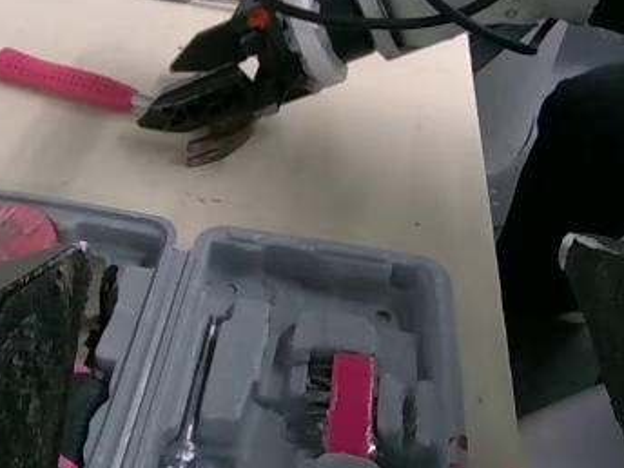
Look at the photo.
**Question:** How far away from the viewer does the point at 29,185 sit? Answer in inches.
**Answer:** The point at 29,185 sits 14.0 inches from the camera.

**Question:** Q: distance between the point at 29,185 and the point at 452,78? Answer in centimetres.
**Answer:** Straight-line distance, the point at 29,185 to the point at 452,78: 28.8 centimetres.

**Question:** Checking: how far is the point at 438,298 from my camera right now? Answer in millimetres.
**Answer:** The point at 438,298 lies at roughly 309 millimetres from the camera.

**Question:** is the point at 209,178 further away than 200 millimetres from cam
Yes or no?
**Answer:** Yes

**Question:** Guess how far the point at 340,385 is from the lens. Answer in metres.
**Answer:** Relative to the camera, the point at 340,385 sits at a depth of 0.274 metres.

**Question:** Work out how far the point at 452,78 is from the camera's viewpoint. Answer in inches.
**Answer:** The point at 452,78 has a depth from the camera of 19.3 inches.

